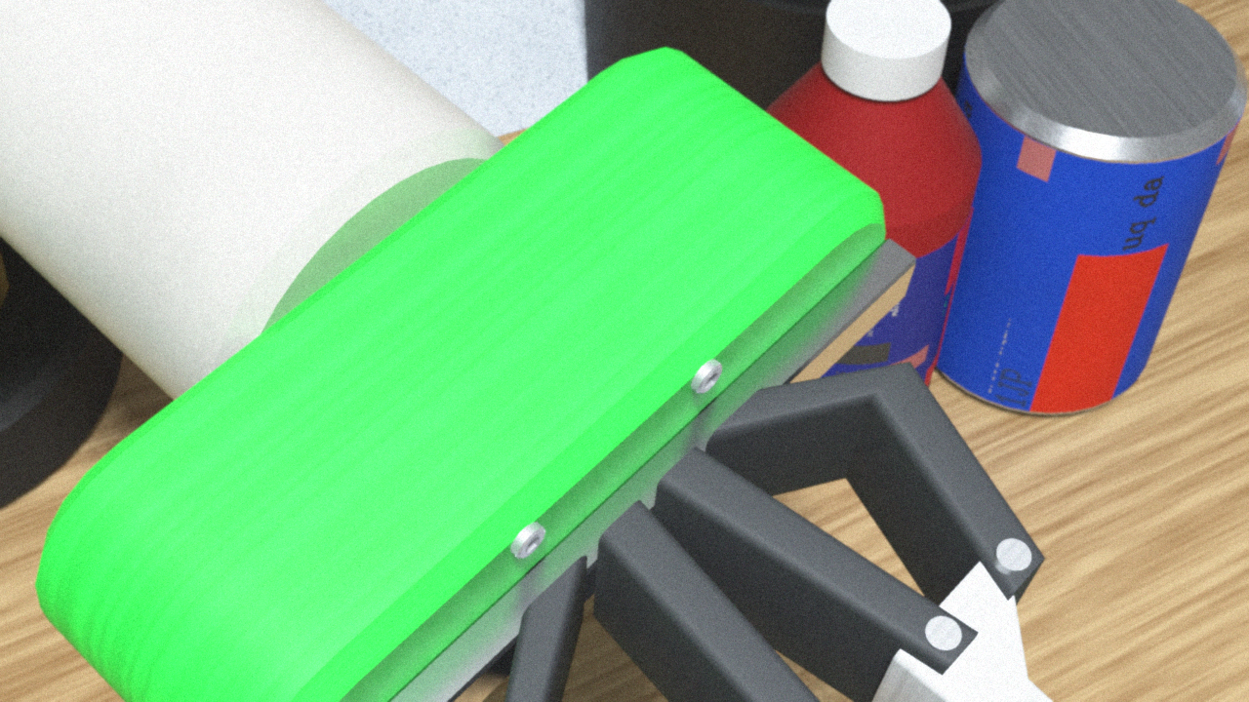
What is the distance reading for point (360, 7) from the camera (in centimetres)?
62.4

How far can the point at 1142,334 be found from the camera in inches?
18.79

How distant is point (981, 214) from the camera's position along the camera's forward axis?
17.82 inches

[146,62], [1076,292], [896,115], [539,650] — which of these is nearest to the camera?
[539,650]

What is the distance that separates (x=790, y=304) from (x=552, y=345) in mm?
37

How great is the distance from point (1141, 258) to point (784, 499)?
119 mm

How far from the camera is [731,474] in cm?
21.7

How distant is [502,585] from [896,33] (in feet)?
0.752

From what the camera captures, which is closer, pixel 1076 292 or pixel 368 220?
pixel 368 220

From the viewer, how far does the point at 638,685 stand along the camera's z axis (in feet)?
1.434

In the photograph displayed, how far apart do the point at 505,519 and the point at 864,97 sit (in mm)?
230

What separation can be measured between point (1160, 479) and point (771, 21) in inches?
6.88

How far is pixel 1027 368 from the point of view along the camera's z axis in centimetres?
48.0

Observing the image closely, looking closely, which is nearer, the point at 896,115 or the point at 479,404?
the point at 479,404

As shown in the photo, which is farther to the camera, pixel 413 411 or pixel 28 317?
pixel 28 317

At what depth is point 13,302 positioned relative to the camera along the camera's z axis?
47.7cm

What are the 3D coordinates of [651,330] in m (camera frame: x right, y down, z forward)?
(0.004, -0.003, 0.220)

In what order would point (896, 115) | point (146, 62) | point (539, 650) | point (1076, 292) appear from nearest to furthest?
point (539, 650) → point (146, 62) → point (896, 115) → point (1076, 292)

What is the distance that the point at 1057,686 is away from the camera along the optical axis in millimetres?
438

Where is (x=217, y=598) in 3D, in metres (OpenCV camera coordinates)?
(-0.049, 0.029, 0.198)

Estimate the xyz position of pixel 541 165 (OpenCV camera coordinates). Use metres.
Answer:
(-0.012, -0.026, 0.234)

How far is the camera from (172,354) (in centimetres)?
22.8

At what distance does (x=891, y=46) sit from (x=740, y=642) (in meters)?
0.226
